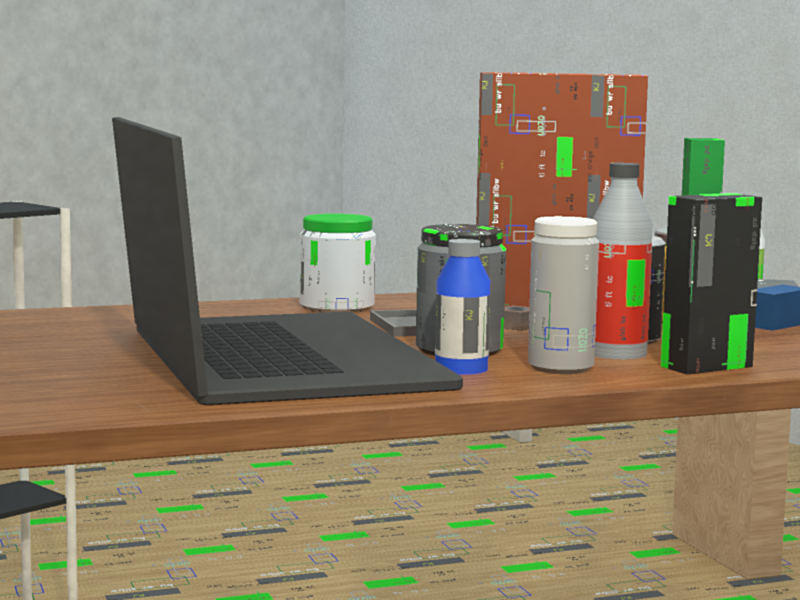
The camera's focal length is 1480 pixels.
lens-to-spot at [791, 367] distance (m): 1.46
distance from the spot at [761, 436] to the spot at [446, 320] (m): 2.24
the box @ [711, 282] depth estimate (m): 1.42
